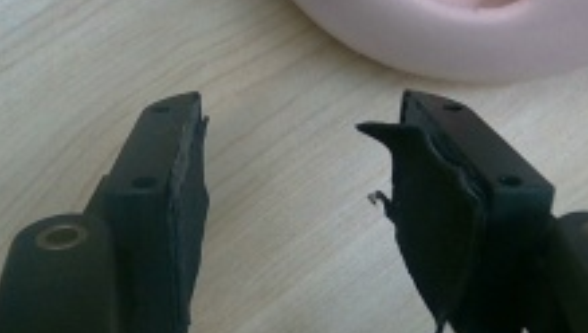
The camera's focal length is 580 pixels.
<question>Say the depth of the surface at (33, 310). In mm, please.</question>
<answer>Depth: 62 mm.</answer>
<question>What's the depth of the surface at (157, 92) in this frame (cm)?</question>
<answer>15.6 cm from the camera.</answer>
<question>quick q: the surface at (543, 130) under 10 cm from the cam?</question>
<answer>no</answer>
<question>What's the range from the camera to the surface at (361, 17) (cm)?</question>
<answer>Its depth is about 15.3 cm.</answer>
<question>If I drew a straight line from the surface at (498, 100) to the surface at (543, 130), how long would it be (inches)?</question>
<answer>Straight line: 0.7 in.</answer>
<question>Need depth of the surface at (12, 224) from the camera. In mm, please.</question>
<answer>Roughly 149 mm.</answer>
